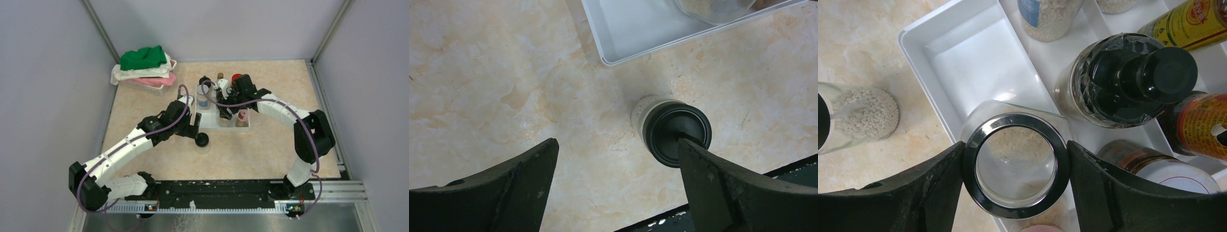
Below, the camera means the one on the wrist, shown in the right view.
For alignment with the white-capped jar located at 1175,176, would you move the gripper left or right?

right

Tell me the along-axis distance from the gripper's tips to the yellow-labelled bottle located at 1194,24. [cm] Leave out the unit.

6.0

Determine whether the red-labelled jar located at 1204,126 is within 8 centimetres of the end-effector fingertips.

No.

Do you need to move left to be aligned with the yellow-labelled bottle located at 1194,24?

No.

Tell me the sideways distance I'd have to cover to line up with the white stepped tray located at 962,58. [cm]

left: 6.4

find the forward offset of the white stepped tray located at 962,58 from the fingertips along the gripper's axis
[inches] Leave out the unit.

4.9

